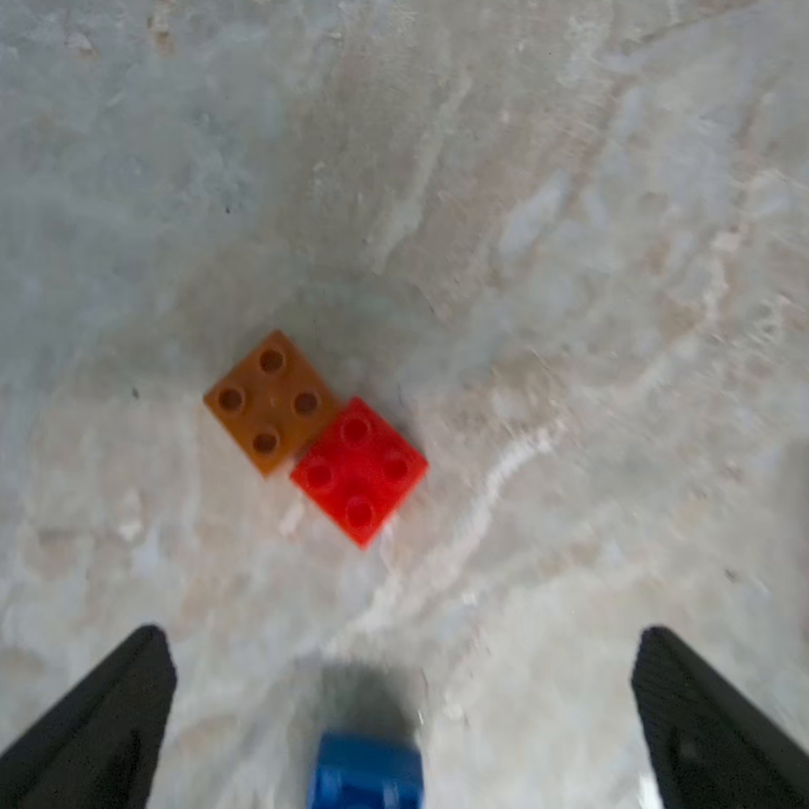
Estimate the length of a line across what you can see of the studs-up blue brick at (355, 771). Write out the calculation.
Actual span ≈ 3.1 cm
Opposite edges: (315, 771), (421, 771)
Span in the image = 421 - 315 = 106 px
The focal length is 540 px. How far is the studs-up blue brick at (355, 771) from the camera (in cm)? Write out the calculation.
Depth = focal length × actual span / span in the image = 540 × 3.1 / 106 = 15.8 cm
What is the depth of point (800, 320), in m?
0.194
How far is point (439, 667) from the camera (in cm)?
17.8
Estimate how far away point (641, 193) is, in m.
0.201
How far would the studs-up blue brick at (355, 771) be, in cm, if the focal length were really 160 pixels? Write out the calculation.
Depth = focal length × actual span / span in the image = 160 × 3.1 / 106 = 4.7 cm
